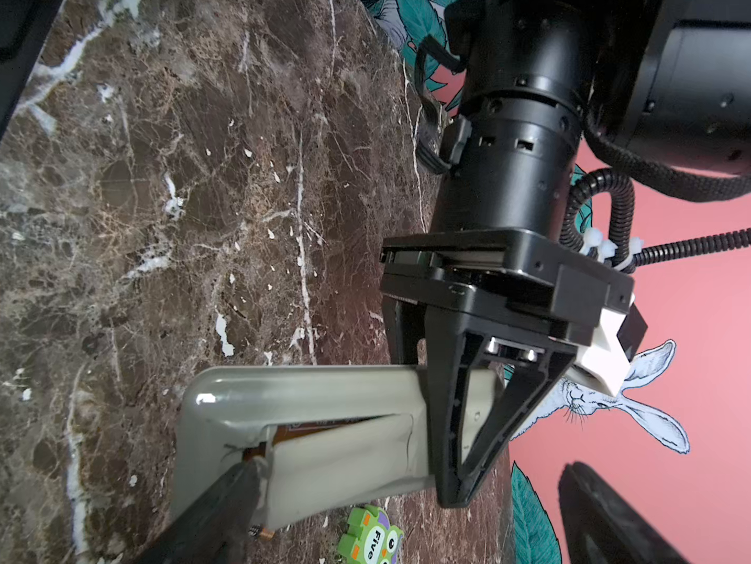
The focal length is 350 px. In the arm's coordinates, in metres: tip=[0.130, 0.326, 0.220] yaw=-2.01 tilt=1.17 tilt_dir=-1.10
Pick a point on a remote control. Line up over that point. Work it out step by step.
Remote control: pixel (301, 394)
Going straight down, the gripper lands at: (308, 471)
Offset right in the image ≈ -0.006 m
Offset up in the image ≈ 0.022 m
Image right, in the arm's axes = (cos(yaw), sin(yaw)) = (cos(-2.01), sin(-2.01)) = (-0.425, -0.905)
Image up, in the arm's axes = (-sin(yaw), cos(yaw)) = (0.905, -0.425)
Move = offset right × image right + offset up × image up = -0.006 × (-0.425, -0.905) + 0.022 × (0.905, -0.425) = (0.022, -0.004) m
New position = tip + move = (0.130, 0.326) + (0.022, -0.004) = (0.152, 0.322) m
Distance to move = √(0.022² + (-0.004)²) = 0.022 m
Lined up to begin with (within 0.02 m)? 0.022 ≥ 0.02, so no
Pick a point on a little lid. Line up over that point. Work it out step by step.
Little lid: pixel (344, 449)
Going straight down, the gripper lands at: (308, 471)
Offset right in the image ≈ 0.010 m
Offset up in the image ≈ 0.006 m
Image right, in the arm's axes = (cos(yaw), sin(yaw)) = (cos(-2.01), sin(-2.01)) = (-0.425, -0.905)
Image up, in the arm's axes = (-sin(yaw), cos(yaw)) = (0.905, -0.425)
Move = offset right × image right + offset up × image up = 0.010 × (-0.425, -0.905) + 0.006 × (0.905, -0.425) = (0.001, -0.012) m
New position = tip + move = (0.130, 0.326) + (0.001, -0.012) = (0.131, 0.314) m
Distance to move = √(0.001² + (-0.012)²) = 0.012 m
Lined up to begin with (within 0.02 m)? 0.012 < 0.02, so yes
